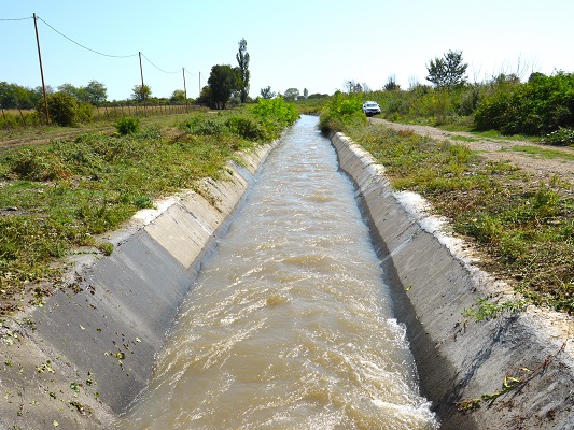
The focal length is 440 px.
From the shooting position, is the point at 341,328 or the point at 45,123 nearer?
the point at 341,328

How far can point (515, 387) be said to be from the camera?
375cm

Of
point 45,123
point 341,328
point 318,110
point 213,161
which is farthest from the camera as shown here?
point 318,110

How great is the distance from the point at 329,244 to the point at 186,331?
4040mm

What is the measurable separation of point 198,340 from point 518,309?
3.95 metres

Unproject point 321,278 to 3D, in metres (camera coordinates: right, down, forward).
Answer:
(0.61, 1.12, 7.79)

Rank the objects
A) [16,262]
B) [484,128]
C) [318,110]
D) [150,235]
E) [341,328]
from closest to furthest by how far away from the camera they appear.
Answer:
[16,262], [341,328], [150,235], [484,128], [318,110]

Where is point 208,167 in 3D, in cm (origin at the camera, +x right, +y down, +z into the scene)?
(-227, -139, 1287)

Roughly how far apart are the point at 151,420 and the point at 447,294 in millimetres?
3841

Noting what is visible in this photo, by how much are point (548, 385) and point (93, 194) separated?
7866mm

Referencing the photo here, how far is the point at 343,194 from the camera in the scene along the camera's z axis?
14.5 meters

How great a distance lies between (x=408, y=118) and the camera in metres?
32.4

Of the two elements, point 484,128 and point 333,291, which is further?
point 484,128

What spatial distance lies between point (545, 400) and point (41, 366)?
429 centimetres

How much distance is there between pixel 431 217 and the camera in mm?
7981

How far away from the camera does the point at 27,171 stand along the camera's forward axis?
33.2 ft

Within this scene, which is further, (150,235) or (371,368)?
(150,235)

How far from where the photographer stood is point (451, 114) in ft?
87.7

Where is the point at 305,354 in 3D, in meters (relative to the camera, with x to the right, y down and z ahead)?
(0.23, 1.77, 5.65)

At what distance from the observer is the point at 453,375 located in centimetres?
465

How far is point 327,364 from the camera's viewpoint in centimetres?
542

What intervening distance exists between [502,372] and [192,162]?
407 inches

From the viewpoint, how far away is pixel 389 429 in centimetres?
438
